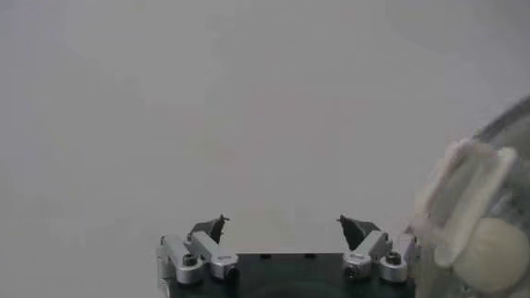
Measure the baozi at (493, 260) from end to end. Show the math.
Actual size: about 7.5 cm
Edge pixels: (476, 289), (515, 225)
Size in the image = sqrt((515 - 476)^2 + (289 - 225)^2) = 75 px
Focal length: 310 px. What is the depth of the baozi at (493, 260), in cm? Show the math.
Depth = focal length * actual size / size in the image = 310 * 7.5 / 75 = 31.0 cm
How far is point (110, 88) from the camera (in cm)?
54.5
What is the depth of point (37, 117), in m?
0.53
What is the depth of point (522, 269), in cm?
28.4
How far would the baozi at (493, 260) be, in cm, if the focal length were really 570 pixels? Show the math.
Depth = focal length * actual size / size in the image = 570 * 7.5 / 75 = 57.0 cm
